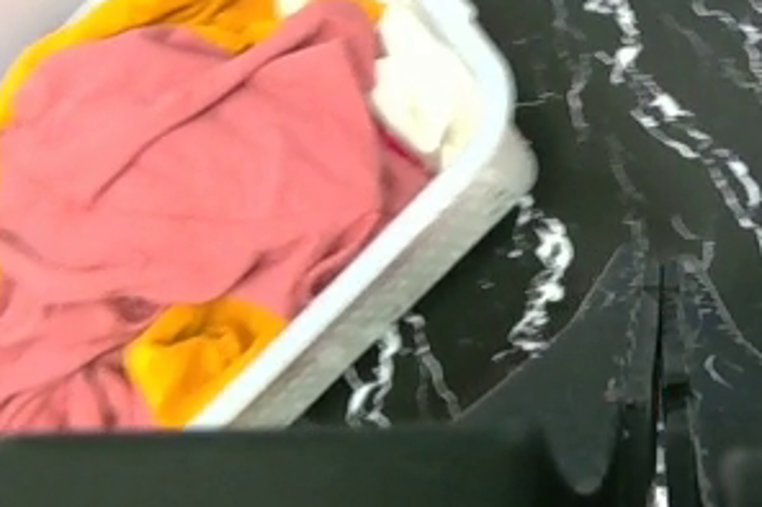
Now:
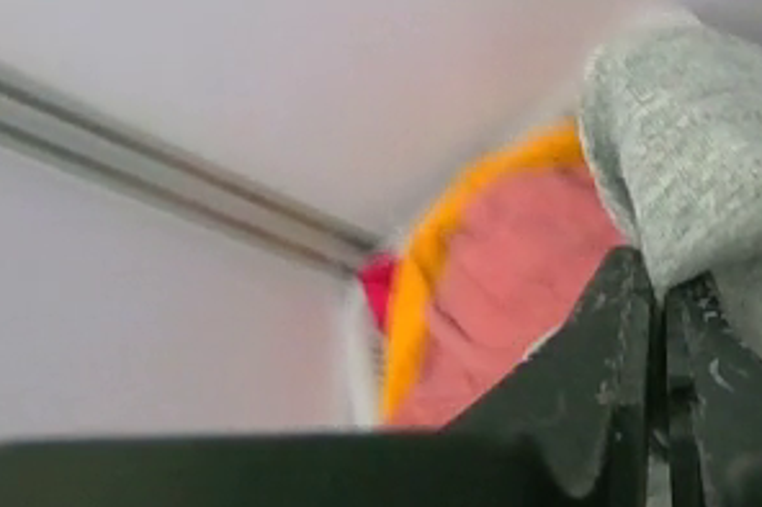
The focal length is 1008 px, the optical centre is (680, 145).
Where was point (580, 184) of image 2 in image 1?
[177, 45]
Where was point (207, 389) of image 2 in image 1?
out of view
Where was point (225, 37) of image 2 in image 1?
out of view
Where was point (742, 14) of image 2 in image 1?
out of view
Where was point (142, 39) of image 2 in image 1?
out of view
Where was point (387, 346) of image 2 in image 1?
out of view
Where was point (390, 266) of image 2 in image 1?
out of view
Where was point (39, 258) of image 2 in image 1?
out of view
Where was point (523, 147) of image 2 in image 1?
[99, 14]
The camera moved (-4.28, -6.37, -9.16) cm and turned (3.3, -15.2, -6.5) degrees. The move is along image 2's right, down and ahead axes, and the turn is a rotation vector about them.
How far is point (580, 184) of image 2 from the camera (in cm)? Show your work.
Same point in image 1: (177, 45)
Lens distortion: small
Without the rotation = (177, 45) rotated by (-3.3, 15.2, 6.5) degrees = (489, 73)
Disparity in y = 73 - 184 = -111 px
Pixels from centre = 73 - 145 = -72 px
Depth = (focal length * move down - pixels from centre * move ahead) / disparity = (1008 * (-6.37) - (-72) * (-9.16)) / (-111) = (-6420.96 - 659.52) / (-111) = -7080.48 / (-111) = 63.8 cm
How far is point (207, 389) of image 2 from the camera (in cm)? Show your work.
Same point in image 1: out of view, so can't triangulate
Estimated depth ~ 60.0 cm
